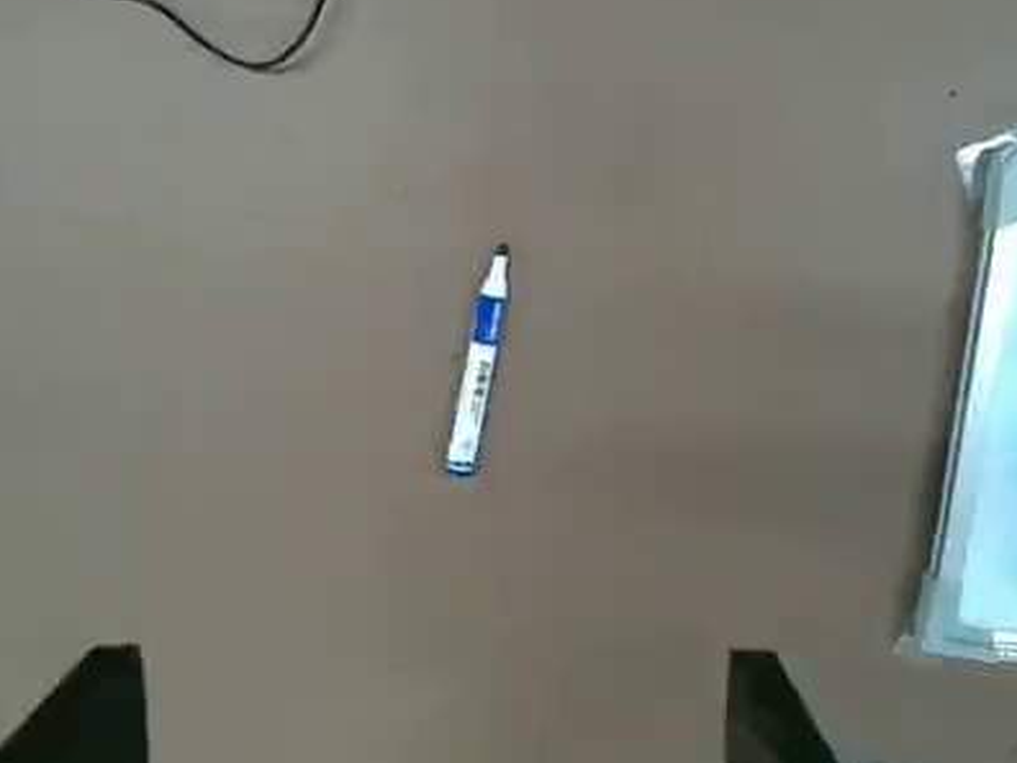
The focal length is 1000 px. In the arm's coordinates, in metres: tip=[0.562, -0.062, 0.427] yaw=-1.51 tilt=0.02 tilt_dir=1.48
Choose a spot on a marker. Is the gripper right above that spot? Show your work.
Marker: at (494, 291)
Where the gripper would land: (506, 339)
Error right in the picture ≈ -0.007 m
Error up in the picture ≈ 0.027 m
Picture right, in the arm's axes = (cos(yaw), sin(yaw)) = (cos(-1.51), sin(-1.51)) = (0.061, -0.998)
Picture up, in the arm's axes = (-sin(yaw), cos(yaw)) = (0.998, 0.061)
Move = error right × picture right + error up × picture up = -0.007 × (0.061, -0.998) + 0.027 × (0.998, 0.061) = (0.027, 0.009) m
New position = tip + move = (0.562, -0.062) + (0.027, 0.009) = (0.589, -0.053) m
Length of the move = √(0.027² + 0.009²) = 0.028 m
Lined up (within 0.02 m)? 0.028 ≥ 0.02, so no
